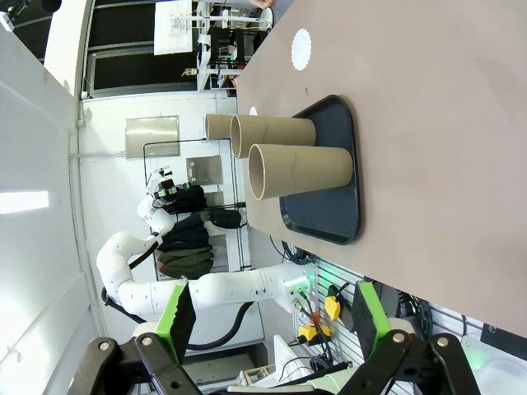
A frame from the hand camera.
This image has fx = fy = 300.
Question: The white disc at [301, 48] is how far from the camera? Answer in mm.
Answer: Somewhere near 588 mm.

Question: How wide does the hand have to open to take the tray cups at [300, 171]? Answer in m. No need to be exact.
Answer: Looks like 0.07 m.

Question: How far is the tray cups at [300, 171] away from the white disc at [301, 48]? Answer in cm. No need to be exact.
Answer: My estimate is 33 cm.

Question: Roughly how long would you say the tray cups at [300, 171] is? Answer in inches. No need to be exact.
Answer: Maybe 7 in.

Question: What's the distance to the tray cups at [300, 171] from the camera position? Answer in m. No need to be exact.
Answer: Estimated at 0.44 m.

